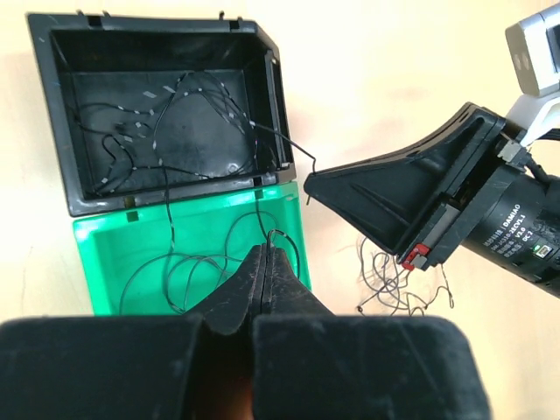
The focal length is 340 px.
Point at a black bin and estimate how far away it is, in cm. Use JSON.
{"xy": [166, 107], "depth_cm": 29.5}
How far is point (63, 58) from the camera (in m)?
0.23
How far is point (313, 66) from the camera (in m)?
0.35
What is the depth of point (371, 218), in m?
0.23
